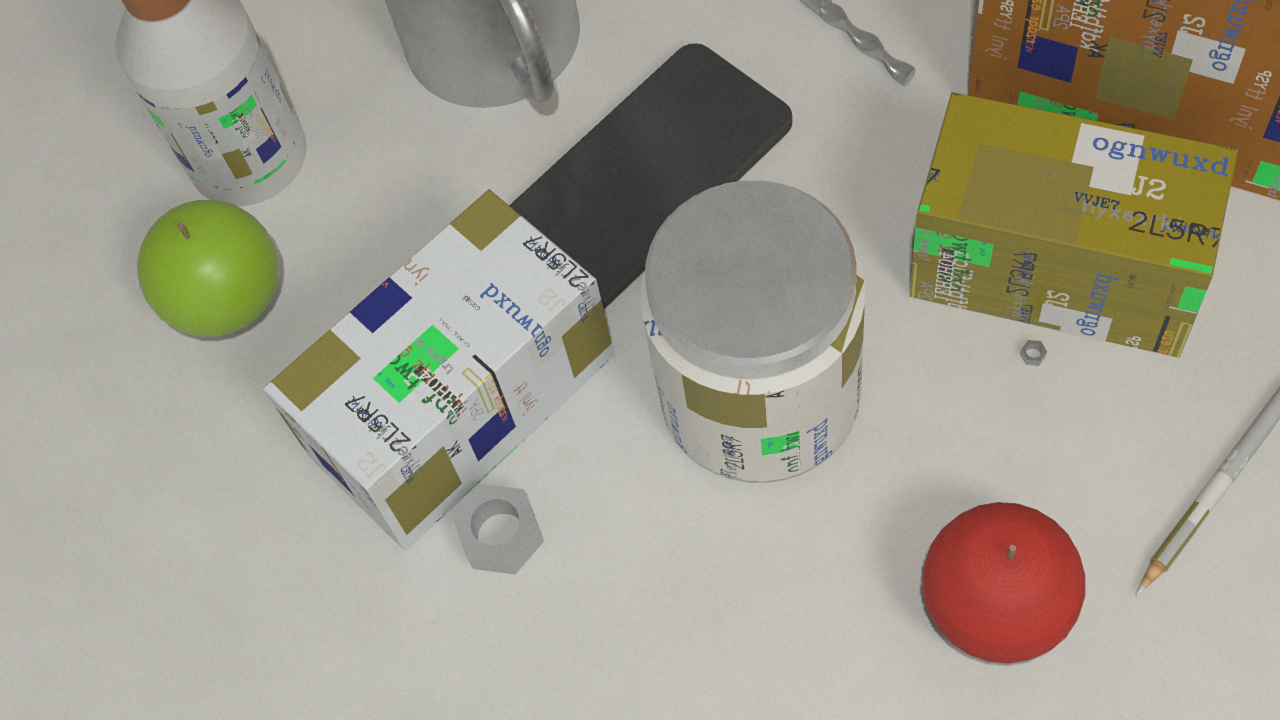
- Tell me which of point column 580, row 171 and the box seen at column 445, row 367 is more distant from the lens.
A: the box seen at column 445, row 367 B: point column 580, row 171
- B
- Need depth of the nut seen at column 491, row 506 from the camera.
A: 17 centimetres B: 74 centimetres C: 35 centimetres
- B
- Give me the range from the camera to the jar seen at column 755, row 329.
A: 65 centimetres B: 91 centimetres
- A
- Which of point column 9, row 349 and point column 843, row 234 is at the front, depth-wise?
A: point column 9, row 349 B: point column 843, row 234
- B
- For this image, determine the depth of point column 627, row 124.
A: 18 centimetres B: 38 centimetres C: 82 centimetres D: 8 centimetres
- C
- Point column 349, row 255 is less than 50 centimetres from camera, true?
A: Yes B: No
- B
- What distance separates point column 573, row 244 from the camera?
A: 55 centimetres B: 79 centimetres
- B
